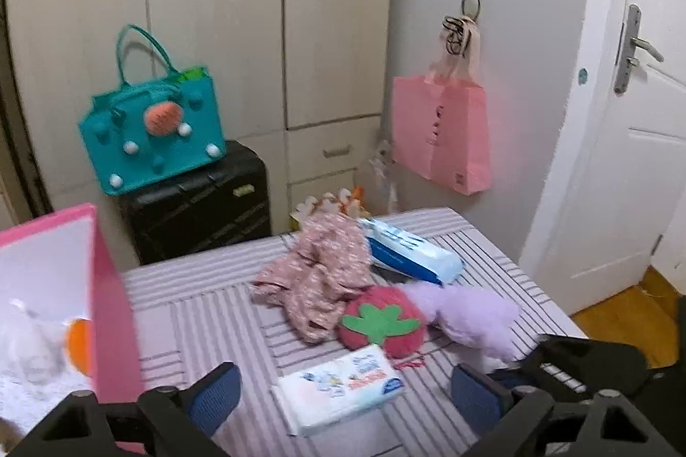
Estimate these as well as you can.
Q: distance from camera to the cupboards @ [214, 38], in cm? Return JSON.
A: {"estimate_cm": 79.3}
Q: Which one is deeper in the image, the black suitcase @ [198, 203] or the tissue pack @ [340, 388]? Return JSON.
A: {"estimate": "black suitcase"}
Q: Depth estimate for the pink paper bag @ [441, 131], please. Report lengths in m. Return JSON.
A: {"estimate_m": 0.892}
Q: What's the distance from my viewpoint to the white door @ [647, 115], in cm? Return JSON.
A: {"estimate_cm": 71.5}
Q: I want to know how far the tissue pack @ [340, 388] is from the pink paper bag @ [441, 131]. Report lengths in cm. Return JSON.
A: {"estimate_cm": 81.6}
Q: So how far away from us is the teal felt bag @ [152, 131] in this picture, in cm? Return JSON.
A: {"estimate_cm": 66.7}
